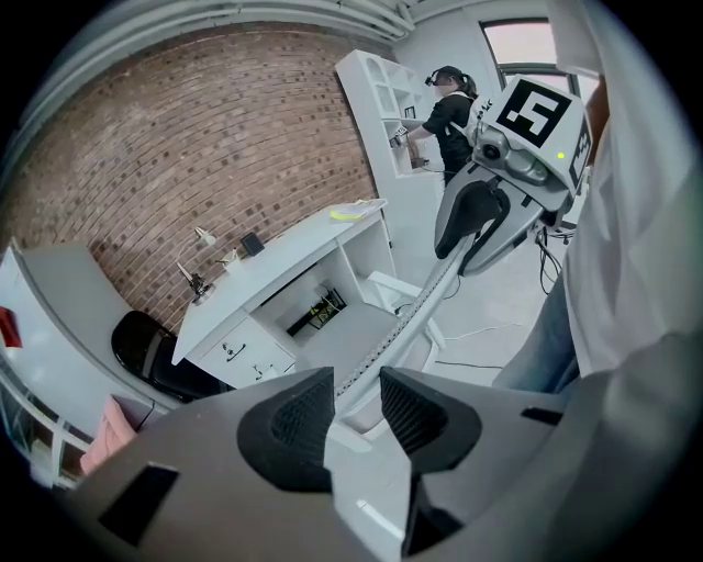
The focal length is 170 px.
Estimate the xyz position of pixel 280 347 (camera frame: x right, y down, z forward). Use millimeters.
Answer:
(-359, 316, 735)

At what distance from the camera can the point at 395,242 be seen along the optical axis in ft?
5.88

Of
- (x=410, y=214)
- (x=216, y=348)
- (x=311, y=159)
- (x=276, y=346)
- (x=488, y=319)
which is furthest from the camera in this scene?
(x=410, y=214)

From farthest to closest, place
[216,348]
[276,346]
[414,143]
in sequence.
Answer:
[414,143]
[276,346]
[216,348]

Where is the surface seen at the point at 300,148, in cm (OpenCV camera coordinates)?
(-39.1, -96.9, 97.3)

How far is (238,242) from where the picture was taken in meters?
0.93

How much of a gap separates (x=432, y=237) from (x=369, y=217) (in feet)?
2.83

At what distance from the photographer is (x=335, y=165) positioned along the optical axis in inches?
47.07

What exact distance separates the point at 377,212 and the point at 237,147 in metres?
0.96

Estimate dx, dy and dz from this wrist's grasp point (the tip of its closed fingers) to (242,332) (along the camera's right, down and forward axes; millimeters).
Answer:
(-469, 150, 479)

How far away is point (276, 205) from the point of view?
39.99 inches

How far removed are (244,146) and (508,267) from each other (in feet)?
6.97

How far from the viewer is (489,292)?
1.01m

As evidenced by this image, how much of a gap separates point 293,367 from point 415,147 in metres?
2.61

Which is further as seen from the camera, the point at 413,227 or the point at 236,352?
the point at 413,227

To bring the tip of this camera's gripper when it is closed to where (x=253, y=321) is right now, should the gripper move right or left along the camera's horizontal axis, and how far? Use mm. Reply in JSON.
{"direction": "left", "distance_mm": 427}

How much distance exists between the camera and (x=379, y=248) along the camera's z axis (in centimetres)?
107.5

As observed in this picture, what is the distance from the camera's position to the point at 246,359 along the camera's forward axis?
0.62 meters

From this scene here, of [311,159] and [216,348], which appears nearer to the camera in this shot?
[216,348]

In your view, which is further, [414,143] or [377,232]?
[414,143]

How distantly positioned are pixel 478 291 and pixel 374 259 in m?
0.81

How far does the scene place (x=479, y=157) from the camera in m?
0.12

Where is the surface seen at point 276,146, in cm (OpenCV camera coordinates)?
(-52.7, -91.8, 86.7)

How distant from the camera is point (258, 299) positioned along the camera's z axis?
23.38 inches

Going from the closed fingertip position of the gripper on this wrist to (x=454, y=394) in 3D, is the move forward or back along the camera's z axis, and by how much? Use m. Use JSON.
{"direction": "back", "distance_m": 0.049}

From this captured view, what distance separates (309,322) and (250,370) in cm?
73.1

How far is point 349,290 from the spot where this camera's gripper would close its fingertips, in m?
0.97
